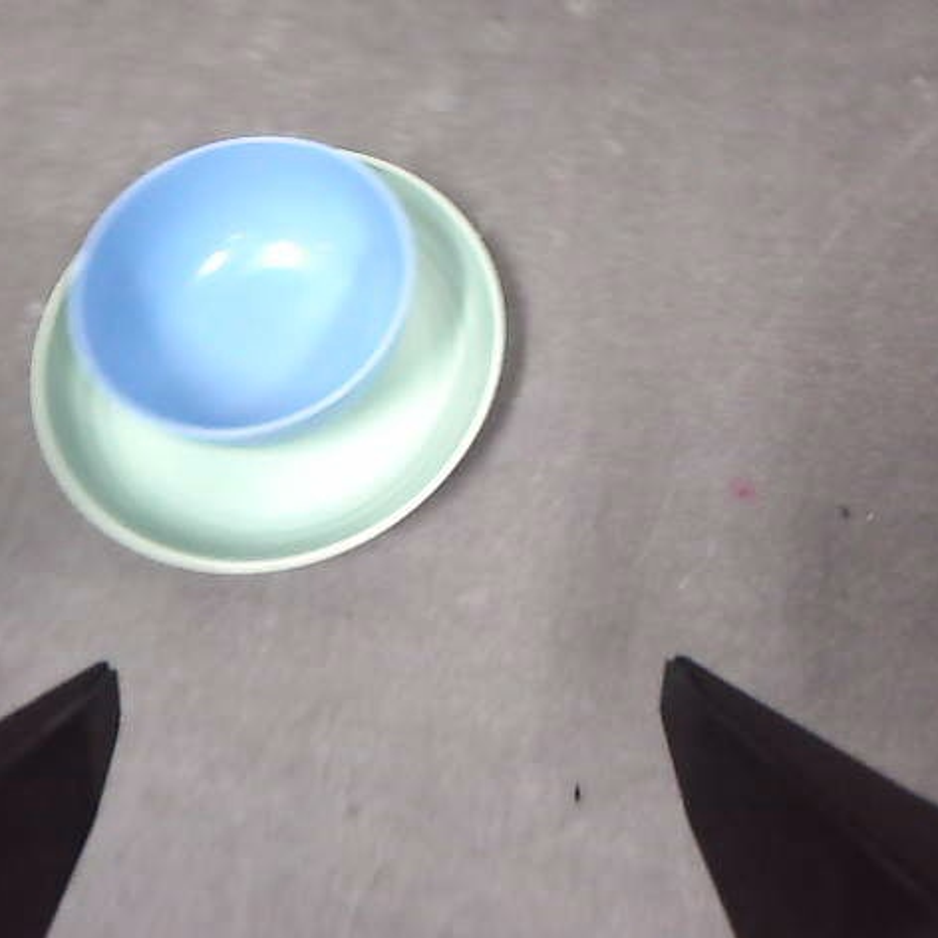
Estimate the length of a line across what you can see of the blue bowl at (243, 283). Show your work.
True span: about 13.3 cm
Opposite edges: (127, 403), (362, 168)
Span in the image = sqrt((362 - 127)^2 + (403 - 168)^2) = 332 px
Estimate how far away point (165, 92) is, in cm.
46.7
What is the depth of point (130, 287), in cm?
38.3
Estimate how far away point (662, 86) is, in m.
0.433
